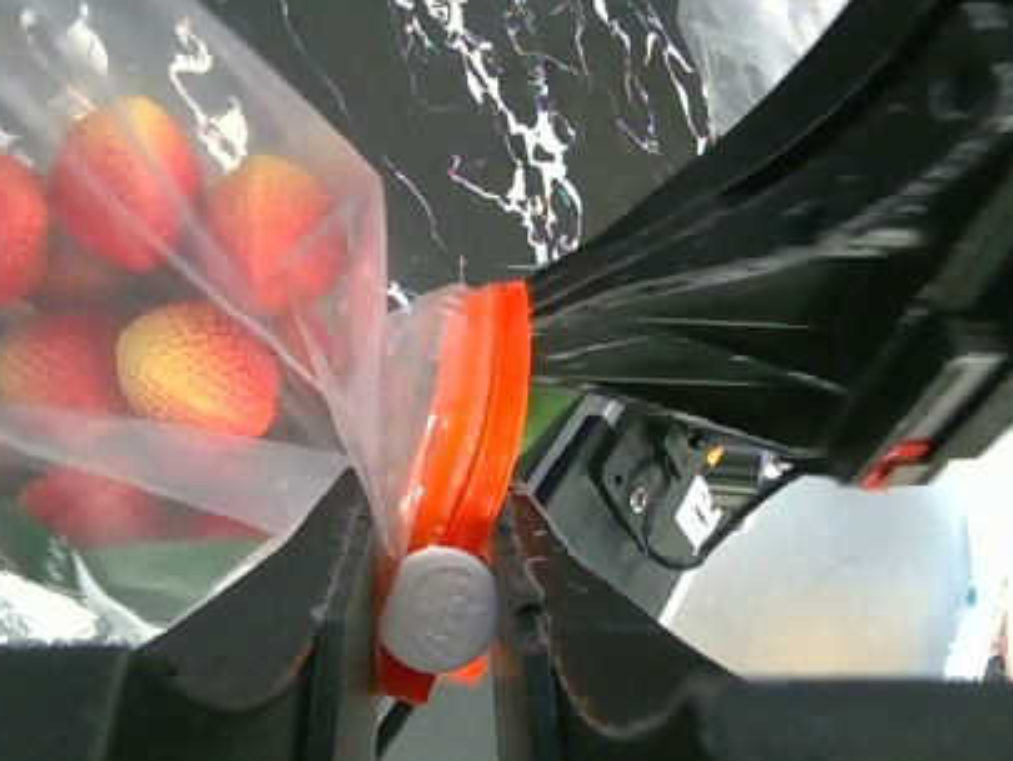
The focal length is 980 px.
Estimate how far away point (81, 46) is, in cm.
33.9
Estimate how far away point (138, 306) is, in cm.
22.9
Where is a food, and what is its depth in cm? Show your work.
Position in the image: (193, 366)
Opposite edges: (119, 347), (278, 382)
Apparent size = √((278 - 119)² + (382 - 347)²) = 163 px
Real size ≈ 3.8 cm
Depth = focal length × real size / apparent size = 980 × 3.8 / 163 = 22.8 cm
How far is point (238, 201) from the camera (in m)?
0.23
